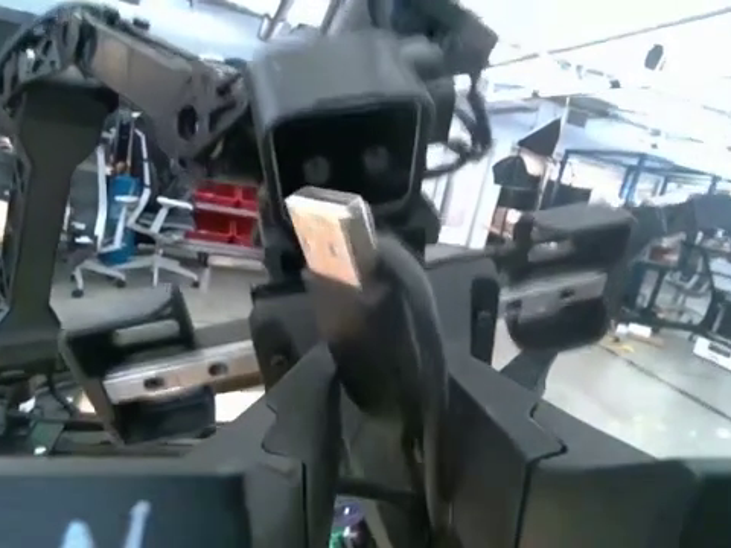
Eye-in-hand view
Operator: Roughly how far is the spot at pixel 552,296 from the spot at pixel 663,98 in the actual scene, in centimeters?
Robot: About 488.8 cm
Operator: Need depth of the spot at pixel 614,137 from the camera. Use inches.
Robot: About 167.3 in
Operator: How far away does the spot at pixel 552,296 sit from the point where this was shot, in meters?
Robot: About 0.188 m
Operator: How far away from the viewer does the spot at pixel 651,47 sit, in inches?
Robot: About 162.5 in
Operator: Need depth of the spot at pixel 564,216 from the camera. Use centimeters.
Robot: About 18.0 cm
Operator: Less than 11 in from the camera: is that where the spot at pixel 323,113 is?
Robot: Yes
